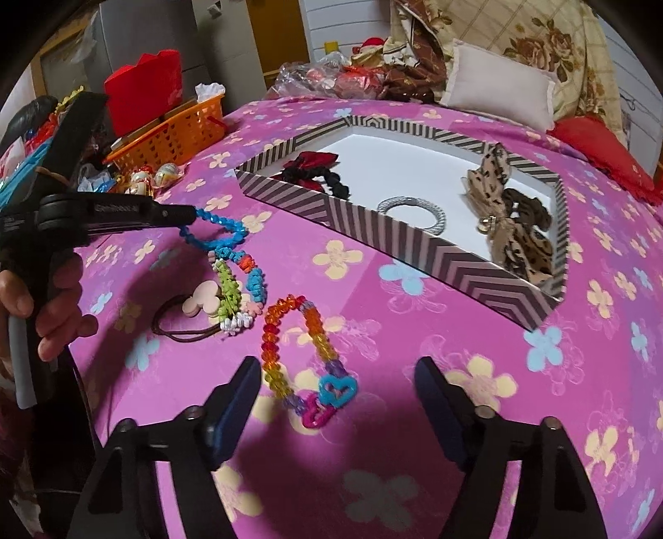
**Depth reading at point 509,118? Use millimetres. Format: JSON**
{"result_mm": 519}

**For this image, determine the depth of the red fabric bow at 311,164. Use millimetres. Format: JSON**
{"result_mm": 273}

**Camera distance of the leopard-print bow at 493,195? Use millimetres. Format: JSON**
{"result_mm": 181}

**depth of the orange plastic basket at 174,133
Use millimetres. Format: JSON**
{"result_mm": 398}

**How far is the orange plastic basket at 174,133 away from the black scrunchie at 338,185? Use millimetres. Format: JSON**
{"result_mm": 461}

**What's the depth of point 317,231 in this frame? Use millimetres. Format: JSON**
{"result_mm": 218}

